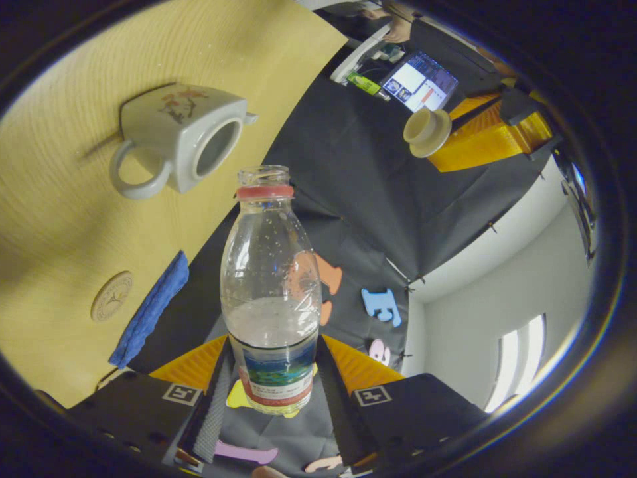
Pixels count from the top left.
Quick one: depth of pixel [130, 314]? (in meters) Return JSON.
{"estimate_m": 0.249}
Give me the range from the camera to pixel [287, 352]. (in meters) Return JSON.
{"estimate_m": 0.094}
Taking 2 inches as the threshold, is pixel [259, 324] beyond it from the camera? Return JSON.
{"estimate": true}
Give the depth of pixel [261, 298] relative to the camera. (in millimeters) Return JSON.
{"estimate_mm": 90}
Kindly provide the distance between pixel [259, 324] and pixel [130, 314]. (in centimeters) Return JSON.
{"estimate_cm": 34.8}
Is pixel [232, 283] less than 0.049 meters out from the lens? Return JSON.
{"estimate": false}
